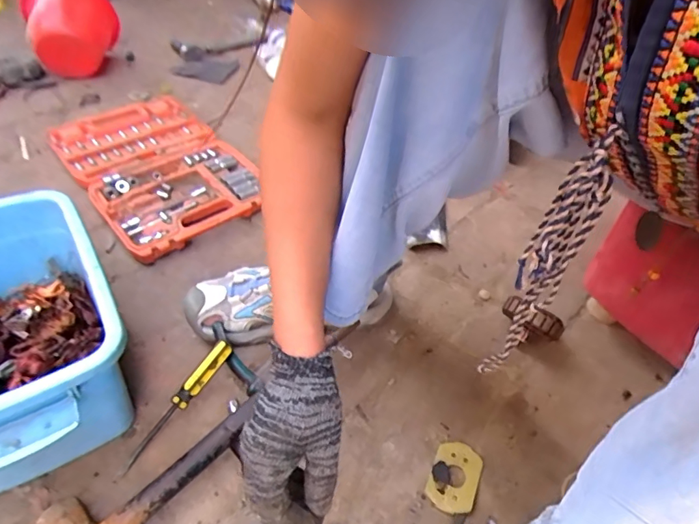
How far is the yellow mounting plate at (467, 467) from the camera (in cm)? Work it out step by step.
Opposite edges: (466, 444), (444, 513)
Physical size across the view ≈ 7.7 cm
Size in the image = √((466 - 444)² + (513 - 444)²) = 72 px
Focal length ≈ 460 px
Distance from the camera = focal length · physical size / size in the image = 460 · 7.7 / 72 = 49.2 cm
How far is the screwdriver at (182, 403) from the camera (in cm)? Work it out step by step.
Opposite edges: (228, 343), (120, 473)
Physical size across the view ≈ 18.3 cm
Size in the image = √((228 - 120)² + (473 - 343)²) = 169 px
Distance from the camera = focal length · physical size / size in the image = 460 · 18.3 / 169 = 49.8 cm
